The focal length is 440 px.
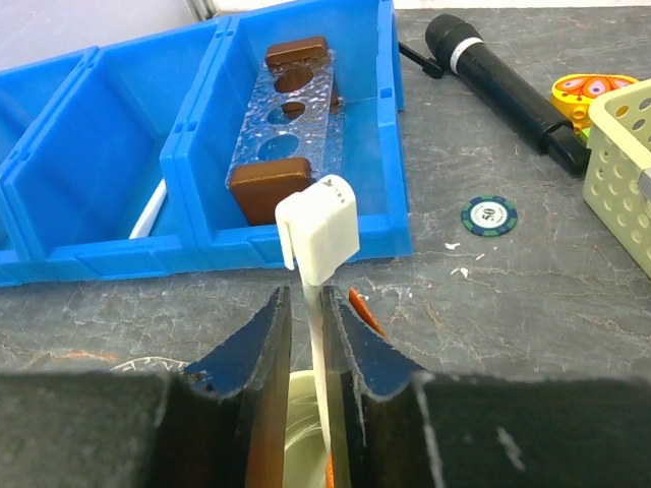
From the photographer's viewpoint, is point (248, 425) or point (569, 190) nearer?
point (248, 425)

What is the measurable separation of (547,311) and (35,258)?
387 millimetres

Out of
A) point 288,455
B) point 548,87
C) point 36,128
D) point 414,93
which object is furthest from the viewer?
point 414,93

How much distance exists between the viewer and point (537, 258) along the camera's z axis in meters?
0.311

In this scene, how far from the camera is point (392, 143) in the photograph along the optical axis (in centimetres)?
26.7

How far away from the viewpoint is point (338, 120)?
43.4 cm

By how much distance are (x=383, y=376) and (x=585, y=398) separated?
4.4 centimetres

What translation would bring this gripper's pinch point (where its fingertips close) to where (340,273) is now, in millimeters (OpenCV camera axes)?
(18, 6, 193)

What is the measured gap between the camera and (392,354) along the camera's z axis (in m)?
0.089

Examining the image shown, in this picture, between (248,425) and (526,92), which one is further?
(526,92)

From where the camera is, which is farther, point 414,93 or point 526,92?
point 414,93

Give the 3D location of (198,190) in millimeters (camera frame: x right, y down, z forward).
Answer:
(-88, -37, 303)

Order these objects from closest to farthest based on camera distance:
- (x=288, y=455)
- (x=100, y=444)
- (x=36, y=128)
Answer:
(x=100, y=444)
(x=288, y=455)
(x=36, y=128)

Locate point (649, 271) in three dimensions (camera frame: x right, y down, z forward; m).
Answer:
(0.202, 0.017, 0.278)

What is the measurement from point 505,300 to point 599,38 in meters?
0.321

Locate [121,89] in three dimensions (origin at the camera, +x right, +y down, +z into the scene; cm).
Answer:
(-21.8, -16.4, 46.0)

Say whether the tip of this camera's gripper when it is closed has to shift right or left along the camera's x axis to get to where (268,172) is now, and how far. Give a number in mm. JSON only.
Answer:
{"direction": "left", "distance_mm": 34}

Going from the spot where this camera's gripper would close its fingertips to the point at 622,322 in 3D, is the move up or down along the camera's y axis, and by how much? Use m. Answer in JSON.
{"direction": "down", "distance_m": 0.031}

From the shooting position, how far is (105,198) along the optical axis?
424 mm

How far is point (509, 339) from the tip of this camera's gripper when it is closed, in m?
0.185

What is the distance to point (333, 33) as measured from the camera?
41.0 centimetres

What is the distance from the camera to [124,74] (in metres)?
0.458

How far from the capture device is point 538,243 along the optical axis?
1.045ft

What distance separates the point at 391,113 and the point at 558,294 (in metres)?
0.161

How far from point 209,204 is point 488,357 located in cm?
21.4

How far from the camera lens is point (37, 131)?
1.197 feet

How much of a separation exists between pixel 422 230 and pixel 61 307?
32.6 centimetres
